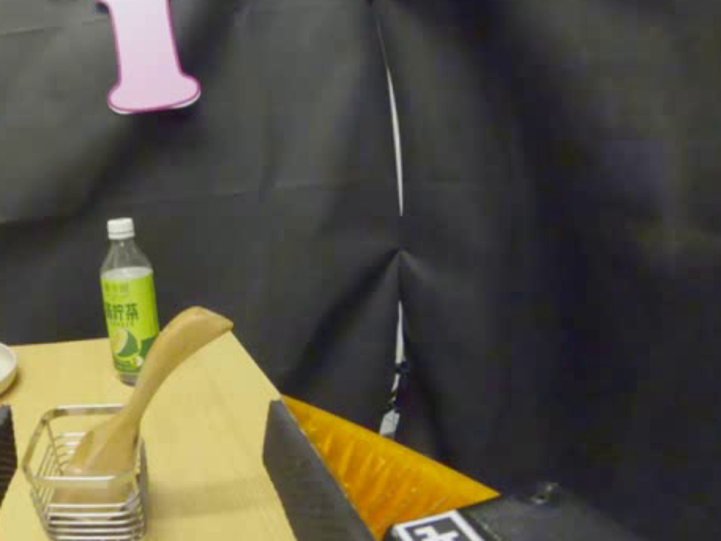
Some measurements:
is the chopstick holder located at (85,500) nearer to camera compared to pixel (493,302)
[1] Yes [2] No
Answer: [1]
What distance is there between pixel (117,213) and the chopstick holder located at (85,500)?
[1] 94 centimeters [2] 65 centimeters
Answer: [2]
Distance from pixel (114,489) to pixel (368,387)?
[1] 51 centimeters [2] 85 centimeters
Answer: [2]
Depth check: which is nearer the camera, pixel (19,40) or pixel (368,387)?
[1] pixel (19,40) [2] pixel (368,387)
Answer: [1]
